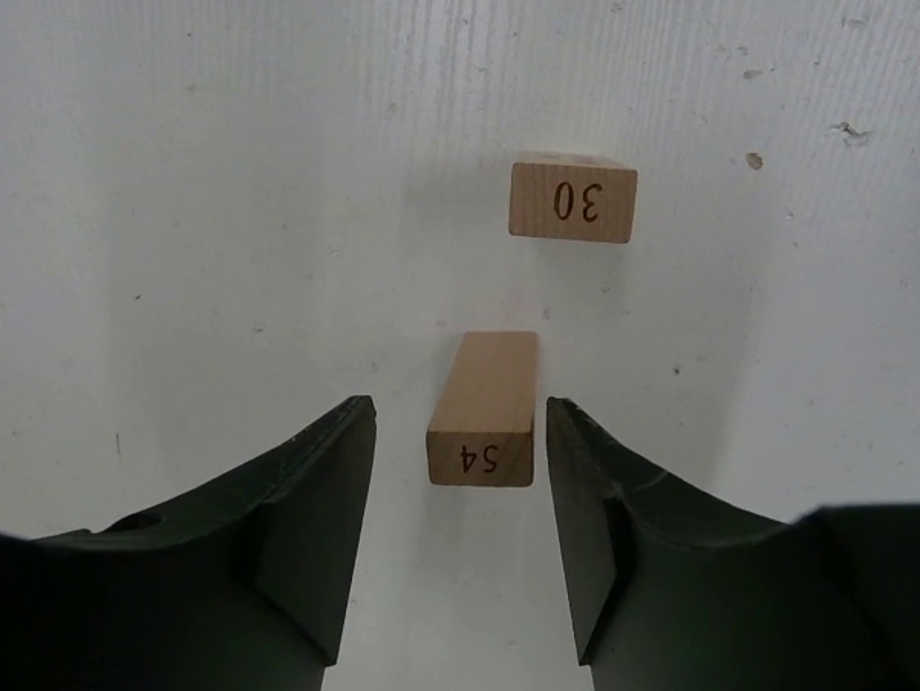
Work out how far the gripper fingertips are from the wood block at pixel 479,432.
1.6cm
